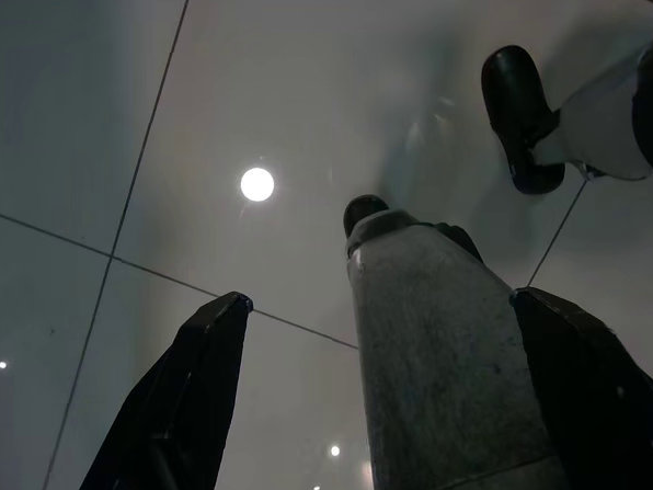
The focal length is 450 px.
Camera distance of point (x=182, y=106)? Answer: About 608 mm.
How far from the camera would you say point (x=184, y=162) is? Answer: About 628 mm.
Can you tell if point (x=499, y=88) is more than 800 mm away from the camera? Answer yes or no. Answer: No.
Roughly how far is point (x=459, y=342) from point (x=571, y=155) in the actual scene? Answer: About 428 mm.
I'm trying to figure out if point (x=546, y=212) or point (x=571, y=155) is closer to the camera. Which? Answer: Point (x=571, y=155).
